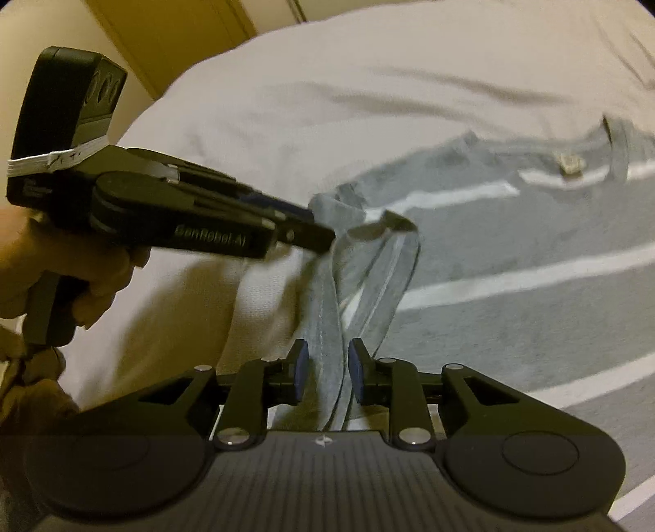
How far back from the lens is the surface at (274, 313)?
Looks like 174 mm.
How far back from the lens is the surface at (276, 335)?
Looks like 160 mm.
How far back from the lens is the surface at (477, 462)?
Looks like 44 mm.
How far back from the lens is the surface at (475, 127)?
Looks like 207 mm.
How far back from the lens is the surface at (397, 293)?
Looks like 160 mm.
